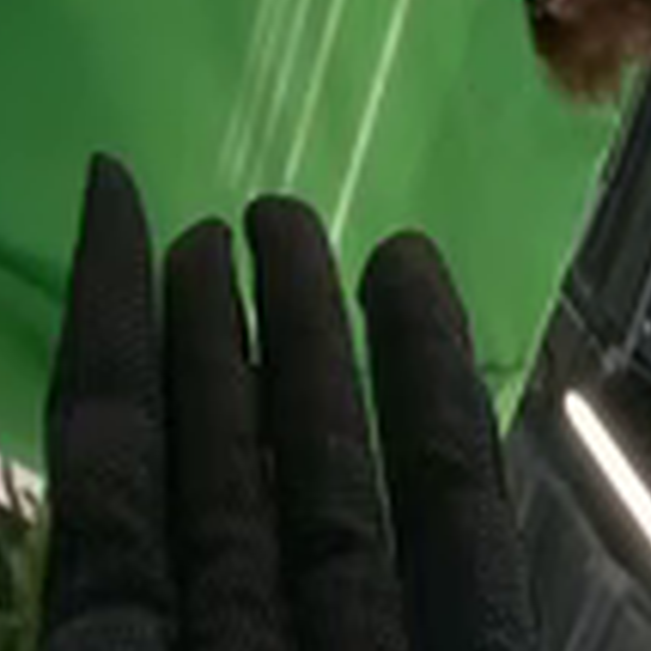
Query: depth from camera for the point at [15, 386]
Use meters. Digits only.
Result: 1.31
Query: Compare the depth of the point at [21, 398] and the point at [641, 246]. Which is farther?
Result: point at [641, 246]
Query: How far off is the point at [57, 173] from whoever took this picture (meters)? Digits only.
Result: 1.27
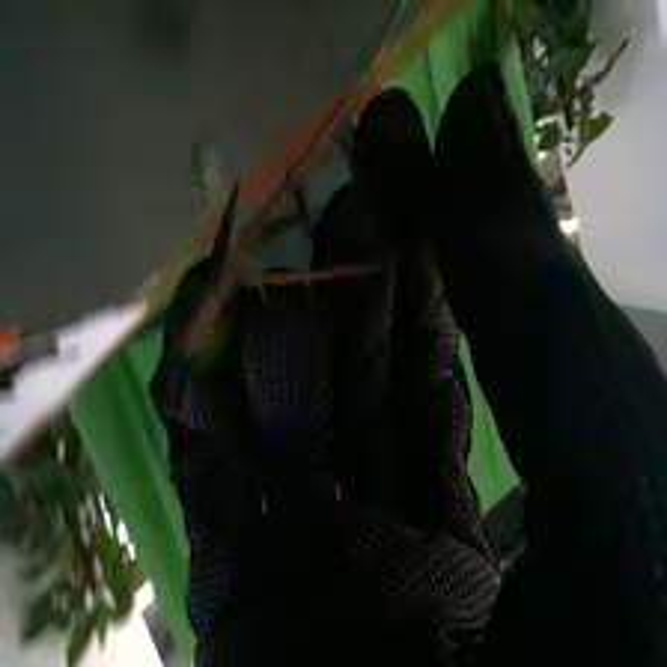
Query: depth from camera for the point at [43, 192]
Use meters. Digits only.
Result: 0.13
Query: Compare the depth of the point at [16, 269] and the point at [126, 320]. Which is farther?
Result: point at [126, 320]
Query: How far off is the point at [376, 49] from whoever took this picture (meters)? Digits only.
Result: 0.29
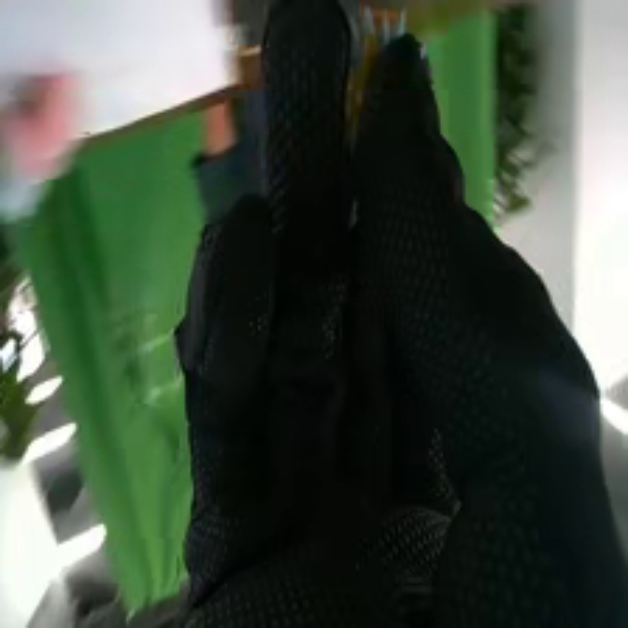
Query: depth from camera for the point at [175, 287]
Use meters. Digits only.
Result: 1.22
Query: Compare the depth of the point at [158, 531] and the point at [82, 206]. Which is farther?
Result: point at [158, 531]
Query: How far off is the point at [107, 419] from whoever took this picture (meters)? Digits only.
Result: 1.23
